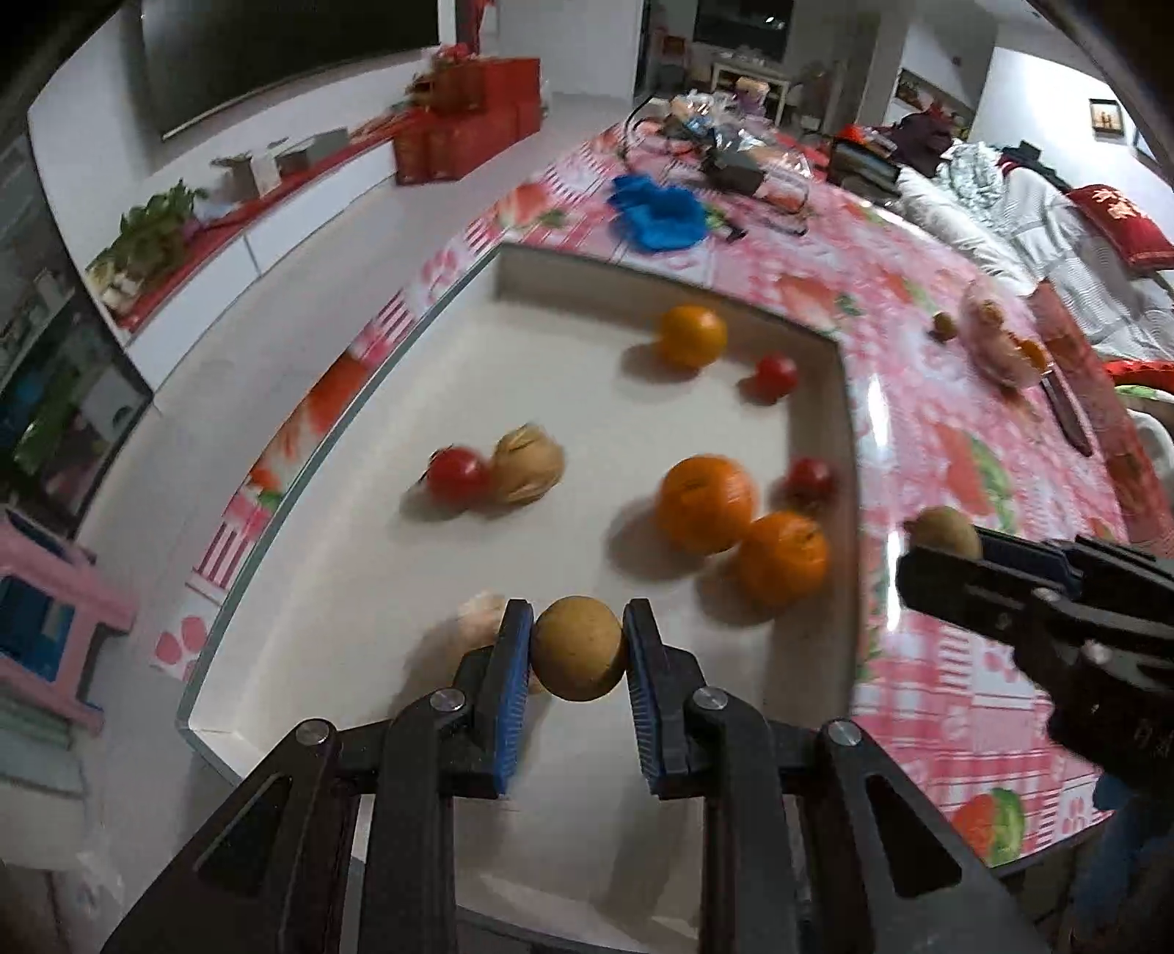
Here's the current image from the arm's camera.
Operator: From the camera's view, compared with the cherry tomato at (458, 472), is the blue cloth at (662, 216) right or left?
Robot: right
Operator: Is the cherry tomato at (458, 472) narrow enough for gripper fingers that max out at 5cm? Reply YES or NO.
Robot: YES
Operator: Using the brown round fruit at (577, 641) as the anchor, say whether the white tray at (336, 624) is right or left of it in the image.
Robot: left
Operator: Does moving the blue cloth at (662, 216) to where the cherry tomato at (458, 472) is mean moving it farther from the camera or closer to the camera?
Robot: closer
Operator: As seen in the frame, should the blue cloth at (662, 216) be carried up or down to reach the white tray at (336, 624)?
Robot: down
Operator: Camera-relative depth: does the cherry tomato at (458, 472) move closer or farther to get to the brown round fruit at (577, 641)?
Robot: closer
